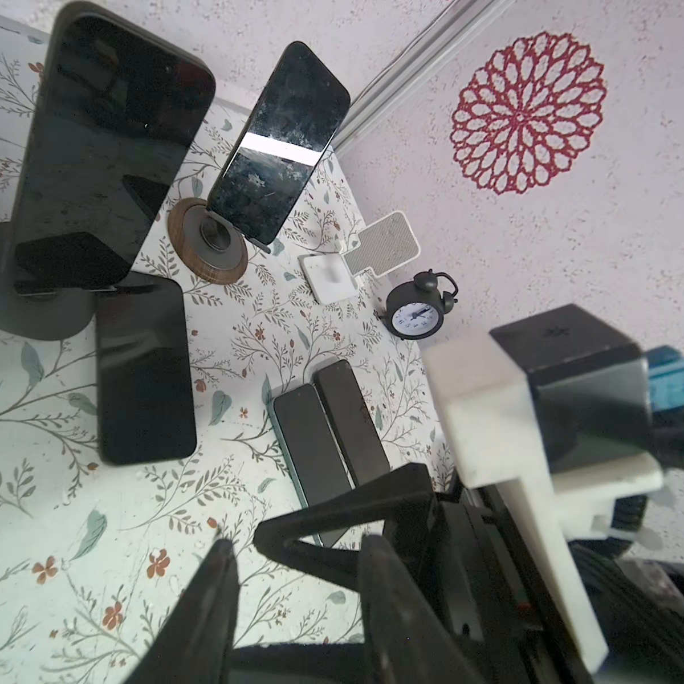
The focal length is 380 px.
Which side edge of the image, right or left, would the flat phone reach if pushed sideways along the longest route out?
=> Right.
Is the wooden-base stand at (196, 269) lost if only the left half of the frame is kept?
=> No.
Seen from the wrist camera, if a straight sideways move brings the gripper against the flat phone, which side of the flat phone, right or left, gets touched?
=> Right.
